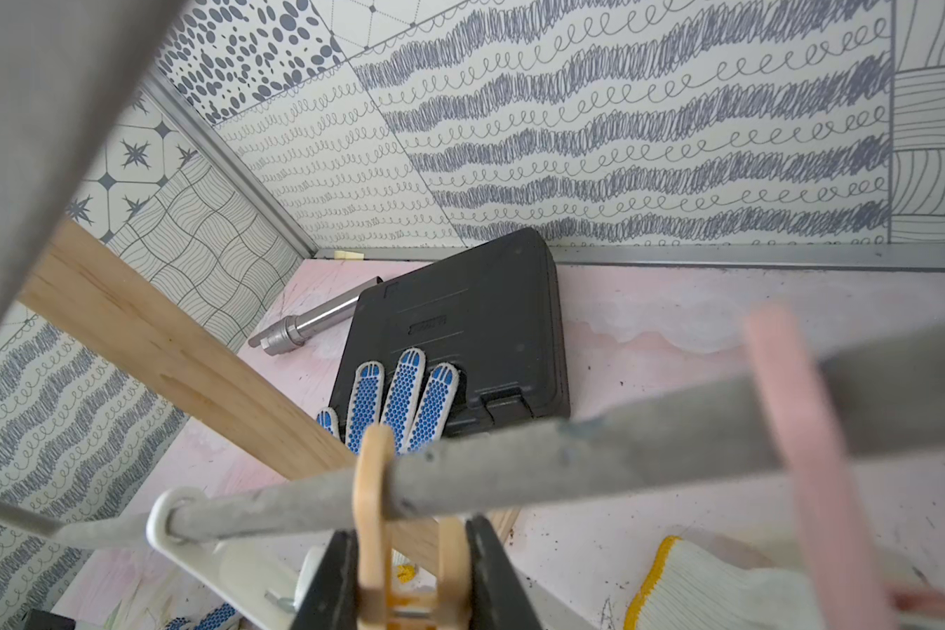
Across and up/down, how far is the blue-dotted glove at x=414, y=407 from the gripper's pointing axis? Right: 0.5 cm, down: 19.7 cm.
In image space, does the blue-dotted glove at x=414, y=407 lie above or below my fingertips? Above.
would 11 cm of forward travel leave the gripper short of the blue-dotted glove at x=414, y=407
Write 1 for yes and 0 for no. 1
